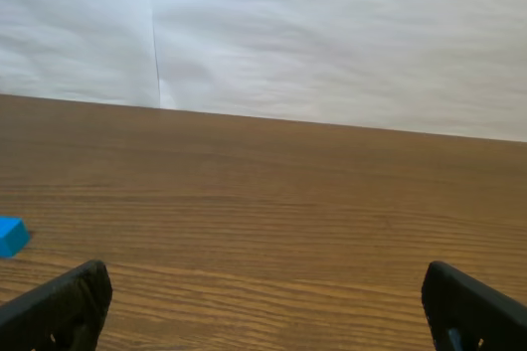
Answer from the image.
Operator: In an unaltered print of this photo, which half, left or right, should you tell a friend to check for the blue cube at (x=2, y=236)?
Robot: Left.
Operator: If the blue cube at (x=2, y=236) were pushed sideways toward the image's middle, would it go left or right?
Robot: Right.
